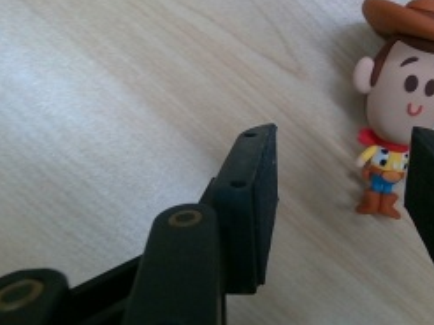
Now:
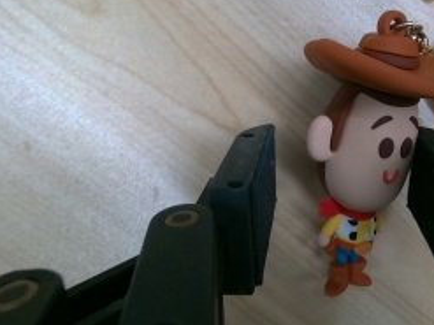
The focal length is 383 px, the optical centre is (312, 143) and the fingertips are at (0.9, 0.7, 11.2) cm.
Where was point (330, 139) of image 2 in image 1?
[370, 76]
